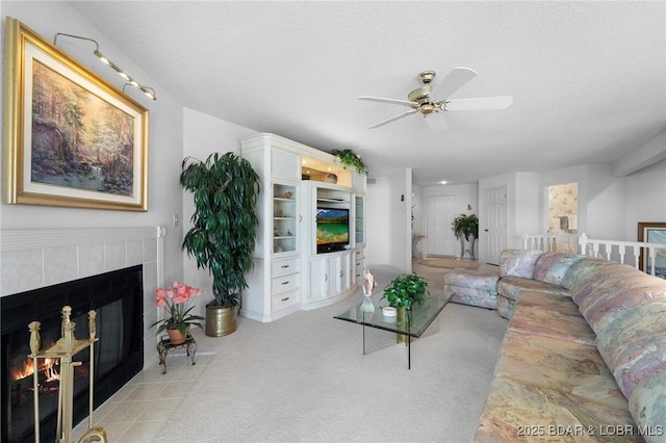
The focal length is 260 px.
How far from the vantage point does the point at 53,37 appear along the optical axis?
1.36 meters

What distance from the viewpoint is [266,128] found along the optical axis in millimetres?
3256

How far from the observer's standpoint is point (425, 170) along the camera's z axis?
589 cm

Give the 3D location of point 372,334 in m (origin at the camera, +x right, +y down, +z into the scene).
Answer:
(0.41, 1.18, 2.66)

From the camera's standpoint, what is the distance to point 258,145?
3.01 m

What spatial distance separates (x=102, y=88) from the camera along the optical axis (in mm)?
1602

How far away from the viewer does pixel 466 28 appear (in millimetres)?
1516

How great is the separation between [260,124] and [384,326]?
2.64m

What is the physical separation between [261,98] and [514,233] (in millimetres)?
6349

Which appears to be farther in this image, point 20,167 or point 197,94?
point 197,94

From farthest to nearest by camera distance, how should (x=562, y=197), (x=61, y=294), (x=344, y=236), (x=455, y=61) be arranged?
(x=562, y=197)
(x=344, y=236)
(x=455, y=61)
(x=61, y=294)

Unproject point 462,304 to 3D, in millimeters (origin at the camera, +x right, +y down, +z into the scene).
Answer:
(1829, 1168, 3600)

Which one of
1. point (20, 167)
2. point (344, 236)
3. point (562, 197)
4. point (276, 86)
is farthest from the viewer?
point (562, 197)

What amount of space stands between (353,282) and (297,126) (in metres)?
2.58

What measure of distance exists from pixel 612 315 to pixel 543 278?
5.75ft

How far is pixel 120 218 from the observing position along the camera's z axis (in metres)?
1.83

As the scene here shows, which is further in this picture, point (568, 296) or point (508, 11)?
point (568, 296)

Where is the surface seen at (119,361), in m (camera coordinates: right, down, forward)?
(-1.54, 1.01, 1.83)

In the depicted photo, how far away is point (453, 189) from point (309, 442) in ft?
27.3

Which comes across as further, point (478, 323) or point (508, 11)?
point (478, 323)

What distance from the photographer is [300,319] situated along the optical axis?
3062 mm

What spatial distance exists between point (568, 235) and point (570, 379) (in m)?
4.37

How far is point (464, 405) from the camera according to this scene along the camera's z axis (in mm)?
1623
